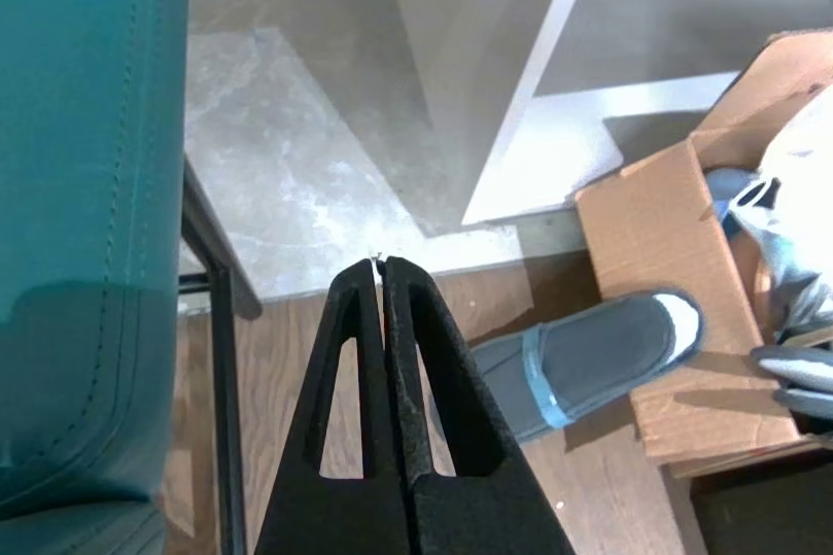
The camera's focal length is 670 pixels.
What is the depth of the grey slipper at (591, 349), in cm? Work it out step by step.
True span ~ 8.9 cm
Edge pixels: (578, 312), (611, 402)
Span in pixels = sqrt((611 - 578)**2 + (402 - 312)**2) = 96 px
Depth = focal length * true span / span in pixels = 670 * 8.9 / 96 = 62.1 cm
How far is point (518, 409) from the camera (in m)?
0.661
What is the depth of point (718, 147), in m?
0.626
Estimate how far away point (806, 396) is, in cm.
50.7
